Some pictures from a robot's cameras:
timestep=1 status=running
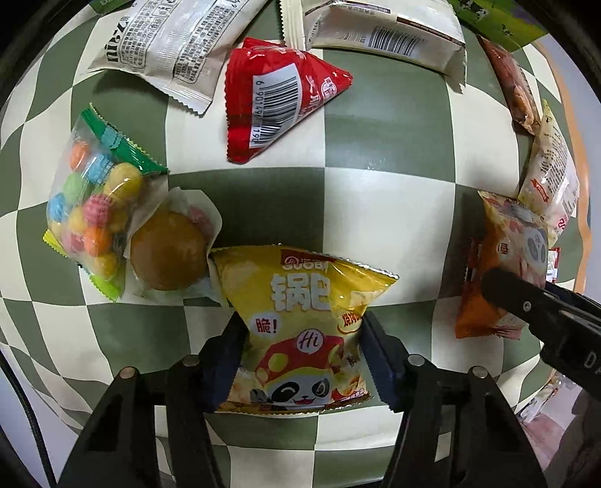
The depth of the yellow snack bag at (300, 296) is 9.9 centimetres.
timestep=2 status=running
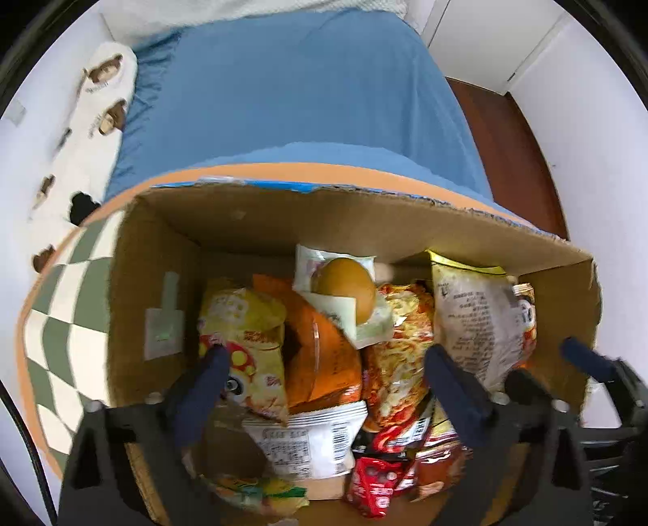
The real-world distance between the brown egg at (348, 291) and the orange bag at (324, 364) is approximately 5.1 centimetres.
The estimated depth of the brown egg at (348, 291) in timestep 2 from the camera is 14.2 centimetres.
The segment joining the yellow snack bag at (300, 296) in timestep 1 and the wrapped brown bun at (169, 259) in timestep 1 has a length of 6.5 centimetres.
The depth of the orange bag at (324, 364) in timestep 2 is 15.1 centimetres.
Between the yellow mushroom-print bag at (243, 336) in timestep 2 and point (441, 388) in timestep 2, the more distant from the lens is the yellow mushroom-print bag at (243, 336) in timestep 2.
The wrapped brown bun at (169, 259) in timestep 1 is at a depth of 9.7 centimetres.
